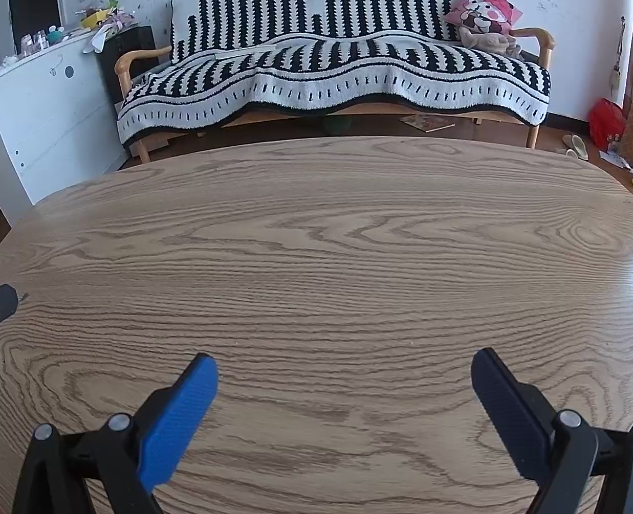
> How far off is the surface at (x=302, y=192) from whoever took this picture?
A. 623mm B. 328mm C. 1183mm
B
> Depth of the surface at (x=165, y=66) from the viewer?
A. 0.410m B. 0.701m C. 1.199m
C
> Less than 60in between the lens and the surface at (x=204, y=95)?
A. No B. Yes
B
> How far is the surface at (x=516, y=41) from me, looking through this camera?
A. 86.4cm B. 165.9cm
A
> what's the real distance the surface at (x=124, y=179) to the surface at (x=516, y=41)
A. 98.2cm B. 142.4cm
B
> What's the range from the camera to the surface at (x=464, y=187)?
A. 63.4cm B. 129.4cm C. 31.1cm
C
